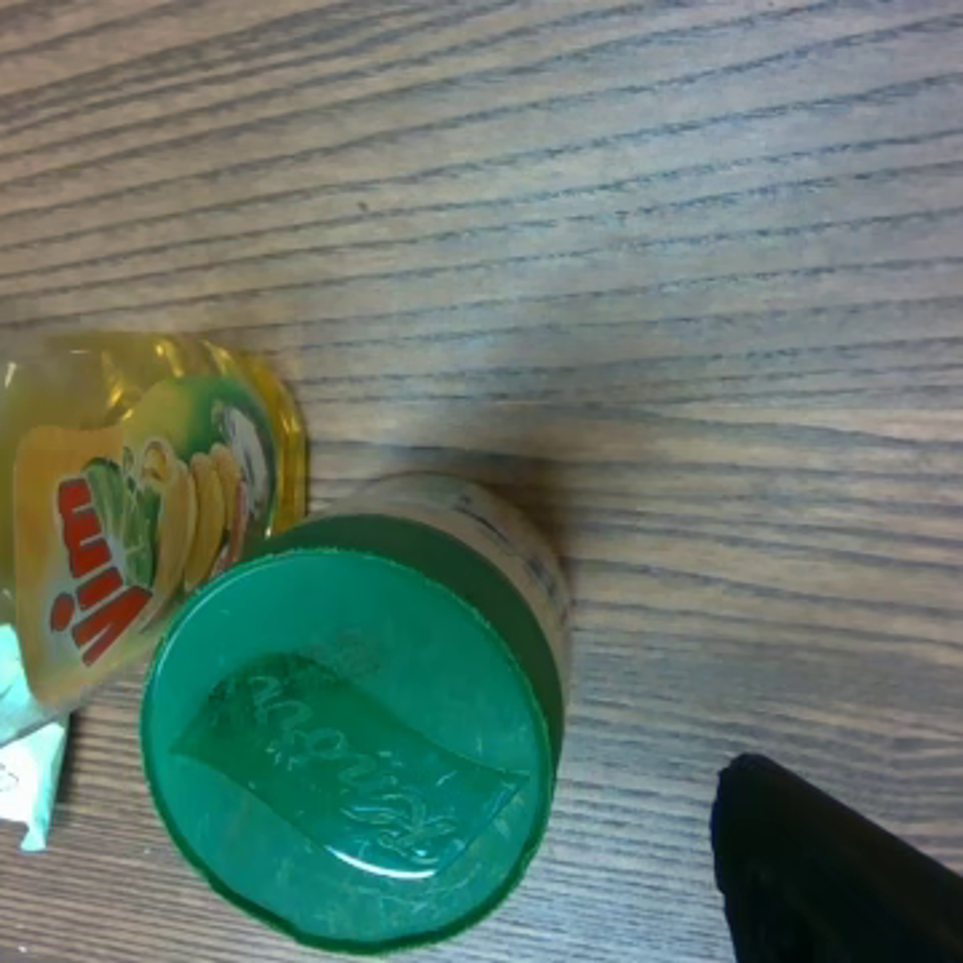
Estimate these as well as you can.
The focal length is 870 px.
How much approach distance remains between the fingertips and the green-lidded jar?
33mm.

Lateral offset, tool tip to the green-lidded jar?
Left 3mm.

